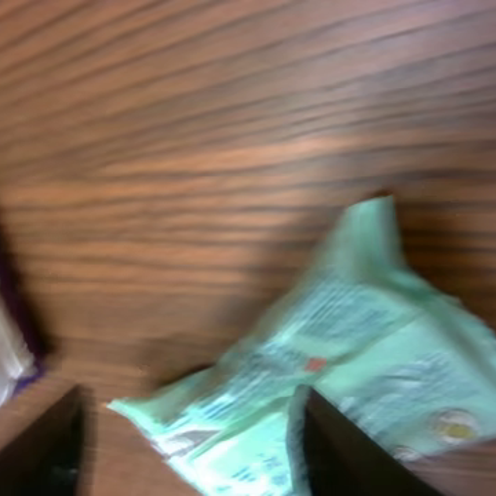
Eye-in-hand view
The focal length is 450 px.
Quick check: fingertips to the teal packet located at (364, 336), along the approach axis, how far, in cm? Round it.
Roughly 3 cm.
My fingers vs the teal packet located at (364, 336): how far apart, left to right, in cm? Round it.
Right by 5 cm.
